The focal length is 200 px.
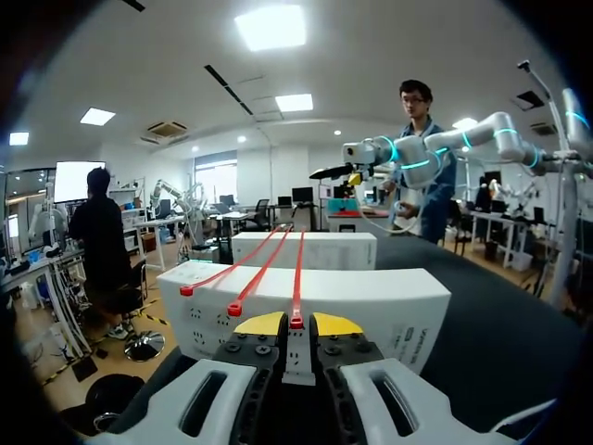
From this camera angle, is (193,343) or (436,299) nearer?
(436,299)

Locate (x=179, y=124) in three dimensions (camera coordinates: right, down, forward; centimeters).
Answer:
(-240.3, -206.6, 292.1)

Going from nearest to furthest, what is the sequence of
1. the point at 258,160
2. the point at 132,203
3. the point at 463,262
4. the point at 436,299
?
the point at 436,299 → the point at 463,262 → the point at 132,203 → the point at 258,160

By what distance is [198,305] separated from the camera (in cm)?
15.4

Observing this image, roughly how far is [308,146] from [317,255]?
5267mm

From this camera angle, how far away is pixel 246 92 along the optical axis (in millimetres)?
2354

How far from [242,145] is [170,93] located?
293.9 centimetres

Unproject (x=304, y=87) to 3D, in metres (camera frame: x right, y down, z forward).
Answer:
(0.049, -2.105, 2.365)

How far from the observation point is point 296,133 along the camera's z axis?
4231 mm

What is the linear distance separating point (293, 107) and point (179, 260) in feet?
10.320

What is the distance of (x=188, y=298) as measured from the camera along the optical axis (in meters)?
0.155

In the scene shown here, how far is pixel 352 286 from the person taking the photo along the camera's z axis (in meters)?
0.154

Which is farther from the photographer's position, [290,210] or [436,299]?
[290,210]

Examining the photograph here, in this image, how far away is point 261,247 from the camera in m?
0.365

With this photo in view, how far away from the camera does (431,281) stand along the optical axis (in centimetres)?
14.4

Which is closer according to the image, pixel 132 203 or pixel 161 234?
pixel 132 203

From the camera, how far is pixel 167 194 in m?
4.569

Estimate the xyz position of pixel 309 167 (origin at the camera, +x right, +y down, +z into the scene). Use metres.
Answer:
(0.243, -1.698, 5.200)

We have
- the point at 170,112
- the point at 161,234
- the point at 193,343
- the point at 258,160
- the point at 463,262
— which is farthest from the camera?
the point at 258,160

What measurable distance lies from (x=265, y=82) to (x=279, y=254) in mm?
2788

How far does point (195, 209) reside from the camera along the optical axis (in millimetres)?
2657

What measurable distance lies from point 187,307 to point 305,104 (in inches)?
138.76

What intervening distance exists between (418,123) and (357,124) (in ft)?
10.659
